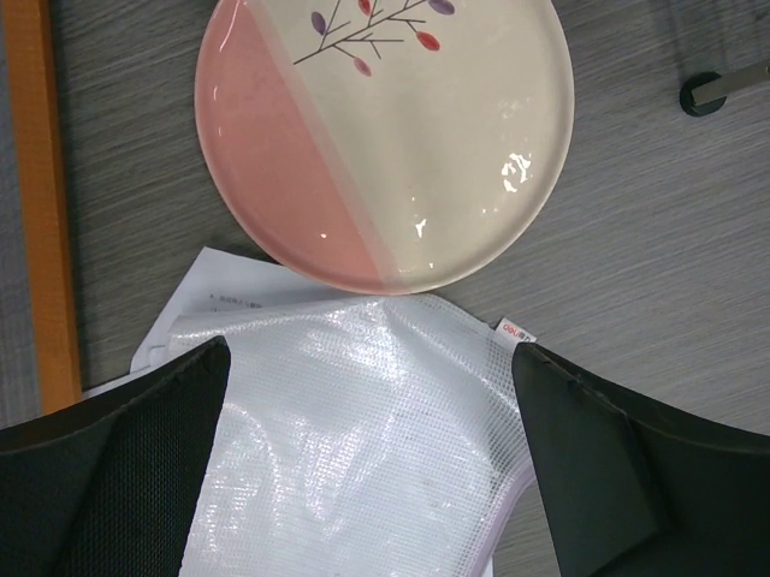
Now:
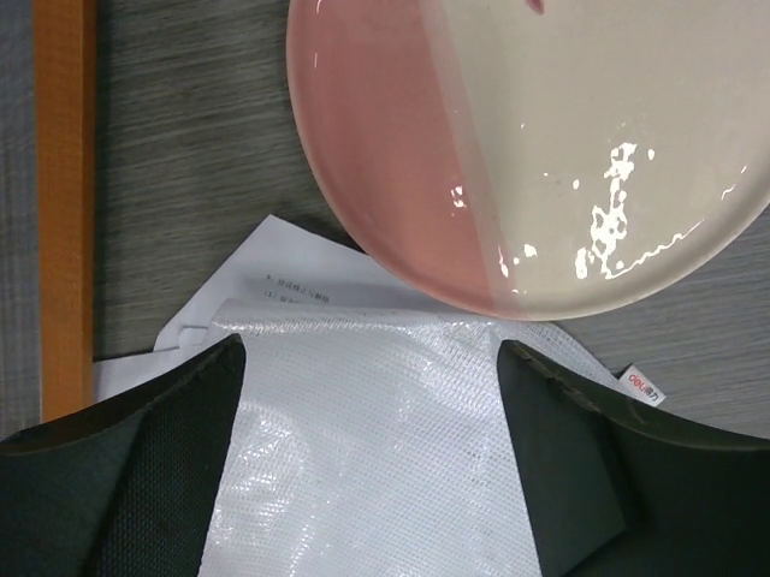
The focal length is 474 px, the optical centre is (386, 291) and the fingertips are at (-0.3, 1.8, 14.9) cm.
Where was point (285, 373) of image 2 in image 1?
[234, 369]
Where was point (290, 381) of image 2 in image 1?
[240, 376]
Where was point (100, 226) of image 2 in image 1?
[78, 280]
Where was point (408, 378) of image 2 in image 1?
[333, 356]
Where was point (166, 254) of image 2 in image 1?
[131, 293]
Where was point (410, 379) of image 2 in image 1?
[335, 357]
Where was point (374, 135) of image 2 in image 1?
[271, 177]
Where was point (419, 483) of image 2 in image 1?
[362, 448]
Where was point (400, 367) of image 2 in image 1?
[324, 348]
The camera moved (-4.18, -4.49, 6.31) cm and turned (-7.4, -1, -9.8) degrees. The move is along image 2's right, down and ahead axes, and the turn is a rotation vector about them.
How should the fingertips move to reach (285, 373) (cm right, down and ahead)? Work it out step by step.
Same point in image 1: (234, 369)
Lens distortion: small
With the camera's turn undone = (234, 369) rotated by (7.4, 1, 9.8) degrees = (239, 281)
Shift in y = 281 − 373 = -92 px
Pixels from centre = 281 − 291 = -10 px
Depth = (focal length × move down − pixels from centre × move ahead) / shift = (474 × (-4.49) − (-10) × 6.31) / (-92) = (-2128.26 − (-63.1)) / (-92) = -2065.16 / (-92) = 22.4 cm
Right of the camera = (x − centre x) × depth / focal length = (285 − 386) × 22.4 / 474 = -4.8 cm
Down from the camera = (y − centre y) × depth / focal length = (373 − 291) × 22.4 / 474 = 3.9 cm
Offset = (right, down, depth) − fingertips = (-4.8, 3.9, 22.4) − (-0.3, 1.8, 14.9) = (-4.5, 2.1, 7.5) cm
Between the fingers? no
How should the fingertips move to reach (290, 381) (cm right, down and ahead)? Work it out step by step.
Same point in image 1: (240, 376)
Lens distortion: small
With the camera's turn undone = (240, 376) rotated by (7.4, 1, 9.8) degrees = (244, 289)
Shift in y = 289 − 381 = -92 px
Pixels from centre = 289 − 291 = -2 px
Depth = (focal length × move down − pixels from centre × move ahead) / shift = (474 × (-4.49) − (-2) × 6.31) / (-92) = (-2128.26 − (-12.62)) / (-92) = -2115.64 / (-92) = 23.0 cm
Right of the camera = (x − centre x) × depth / focal length = (290 − 386) × 23.0 / 474 = -4.7 cm
Down from the camera = (y − centre y) × depth / focal length = (381 − 291) × 23.0 / 474 = 4.4 cm
Offset = (right, down, depth) − fingertips = (-4.7, 4.4, 23.0) − (-0.3, 1.8, 14.9) = (-4.4, 2.6, 8.1) cm
Between the fingers? no
